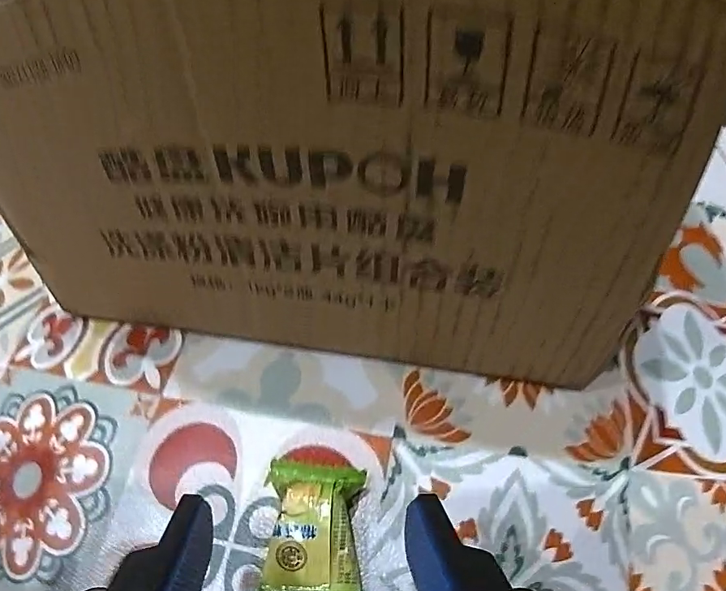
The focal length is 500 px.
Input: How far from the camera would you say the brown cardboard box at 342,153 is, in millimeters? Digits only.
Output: 118
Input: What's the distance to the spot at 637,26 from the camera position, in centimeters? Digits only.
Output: 7.8
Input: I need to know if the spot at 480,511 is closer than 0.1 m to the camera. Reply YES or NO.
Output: NO
